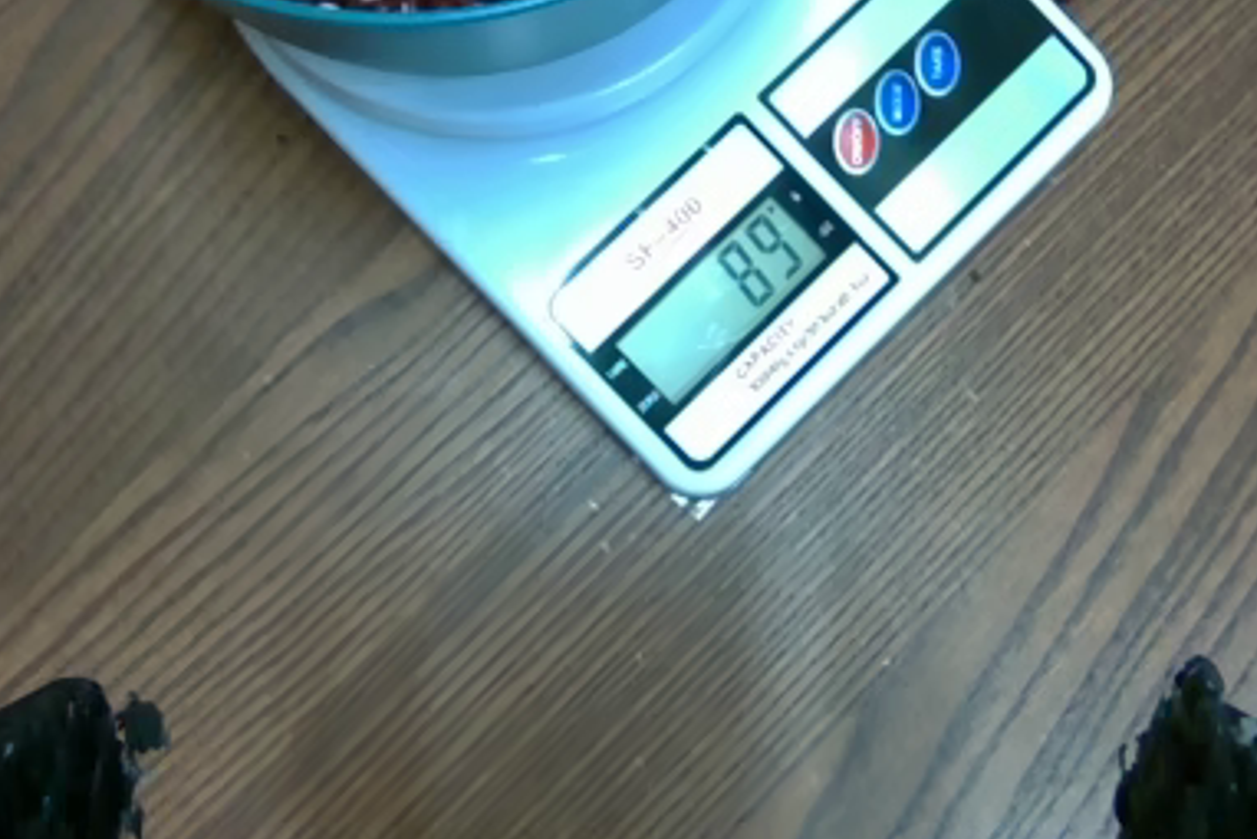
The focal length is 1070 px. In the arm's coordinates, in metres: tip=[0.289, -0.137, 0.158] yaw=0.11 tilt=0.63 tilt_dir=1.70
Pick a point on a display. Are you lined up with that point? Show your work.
Display: pixel (745, 278)
Where the gripper would land if lowered vertically: (653, 624)
Offset right in the picture ≈ 0.022 m
Offset up in the picture ≈ 0.081 m
Picture right, in the arm's axes = (cos(yaw), sin(yaw)) = (cos(0.11), sin(0.11)) = (0.994, 0.110)
Picture up, in the arm's axes = (-sin(yaw), cos(yaw)) = (-0.110, 0.994)
Move = offset right * picture right + offset up * picture up = 0.022 * (0.994, 0.110) + 0.081 * (-0.110, 0.994) = (0.013, 0.083) m
Goal = tip + move = (0.289, -0.137) + (0.013, 0.083) = (0.302, -0.054) m
Length of the move = sqrt(0.013^2 + 0.083^2) = 0.084 m
Lined up (within 0.02 m)? 0.084 >= 0.02, so no
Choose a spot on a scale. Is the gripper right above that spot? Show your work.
Scale: pixel (705, 192)
Where the gripper would land if lowered vertically: (653, 624)
Offset right in the picture ≈ 0.012 m
Offset up in the picture ≈ 0.101 m
Picture right, in the arm's axes = (cos(yaw), sin(yaw)) = (cos(0.11), sin(0.11)) = (0.994, 0.110)
Picture up, in the arm's axes = (-sin(yaw), cos(yaw)) = (-0.110, 0.994)
Move = offset right * picture right + offset up * picture up = 0.012 * (0.994, 0.110) + 0.101 * (-0.110, 0.994) = (0.001, 0.102) m
Goal = tip + move = (0.289, -0.137) + (0.001, 0.102) = (0.290, -0.035) m
Length of the move = sqrt(0.001^2 + 0.102^2) = 0.102 m
Lined up (within 0.02 m)? 0.102 >= 0.02, so no
